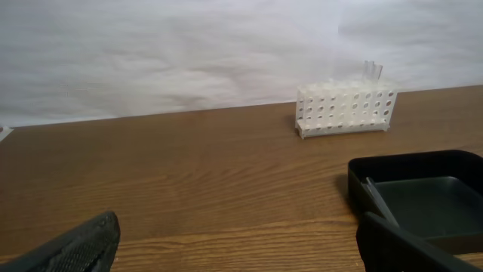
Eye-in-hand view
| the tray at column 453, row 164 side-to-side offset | Right: 297 millimeters |
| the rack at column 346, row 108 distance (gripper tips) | 429 millimeters |
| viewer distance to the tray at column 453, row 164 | 348 millimeters |
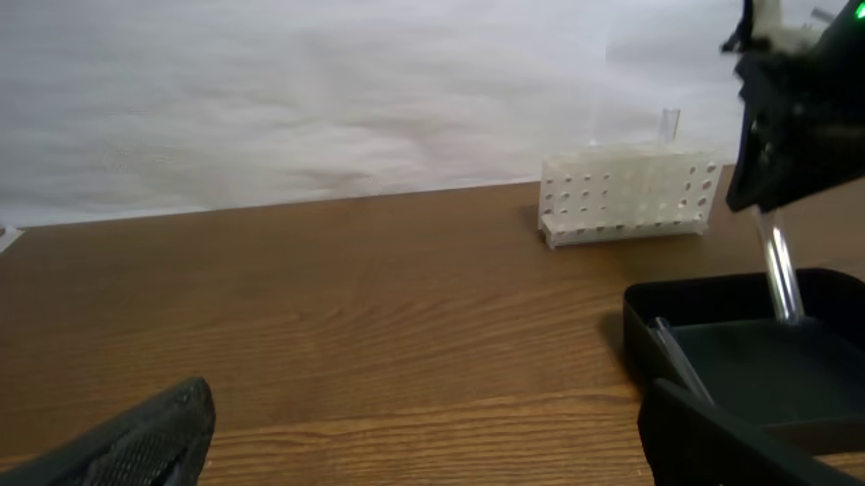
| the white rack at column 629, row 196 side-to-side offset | Right: 194 millimeters |
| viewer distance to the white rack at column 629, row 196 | 461 millimeters |
